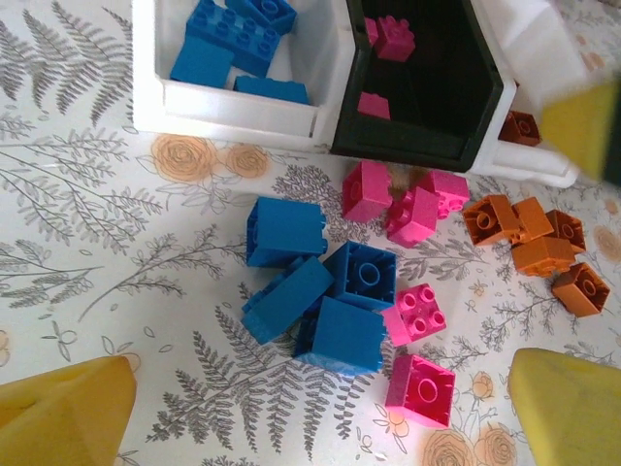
Measured at the fingertips, my distance to the legos @ 361,275 is 12.9 cm.
